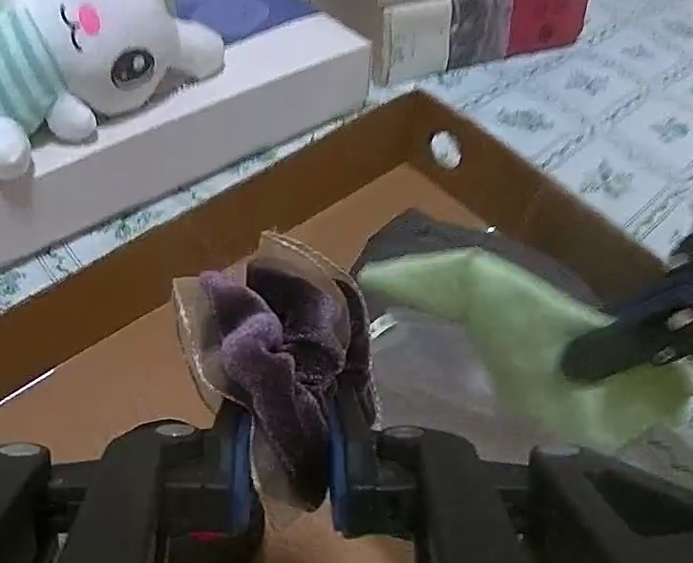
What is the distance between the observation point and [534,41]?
606mm

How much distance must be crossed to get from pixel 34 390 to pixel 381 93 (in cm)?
35.3

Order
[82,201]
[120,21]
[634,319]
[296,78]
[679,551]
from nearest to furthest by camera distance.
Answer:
[679,551] → [634,319] → [120,21] → [82,201] → [296,78]

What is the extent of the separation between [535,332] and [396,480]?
15.5 cm

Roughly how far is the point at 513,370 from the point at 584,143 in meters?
0.33

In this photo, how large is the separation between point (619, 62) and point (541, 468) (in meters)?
0.61

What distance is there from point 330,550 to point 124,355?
0.16m

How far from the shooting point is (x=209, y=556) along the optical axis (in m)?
0.29

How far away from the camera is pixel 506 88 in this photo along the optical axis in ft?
1.88

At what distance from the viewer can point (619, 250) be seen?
1.274 feet

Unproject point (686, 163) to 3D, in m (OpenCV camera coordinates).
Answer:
(0.276, -0.090, 0.522)

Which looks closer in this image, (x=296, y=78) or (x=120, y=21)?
(x=120, y=21)

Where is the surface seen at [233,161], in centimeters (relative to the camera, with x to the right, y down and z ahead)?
(-7.8, -8.3, 48.4)

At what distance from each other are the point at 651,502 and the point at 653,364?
0.15 metres

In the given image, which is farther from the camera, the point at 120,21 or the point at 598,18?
the point at 598,18

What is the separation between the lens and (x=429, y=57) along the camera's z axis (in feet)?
1.86

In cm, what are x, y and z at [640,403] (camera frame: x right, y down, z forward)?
(10.7, 4.5, 24.2)

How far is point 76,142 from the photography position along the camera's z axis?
1.350ft

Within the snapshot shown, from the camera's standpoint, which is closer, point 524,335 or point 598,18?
point 524,335

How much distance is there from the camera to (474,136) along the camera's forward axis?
1.430 feet

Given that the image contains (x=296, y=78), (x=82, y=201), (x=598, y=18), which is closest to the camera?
(x=82, y=201)

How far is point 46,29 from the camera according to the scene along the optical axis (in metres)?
0.37

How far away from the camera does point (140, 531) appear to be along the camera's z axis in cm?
7.4
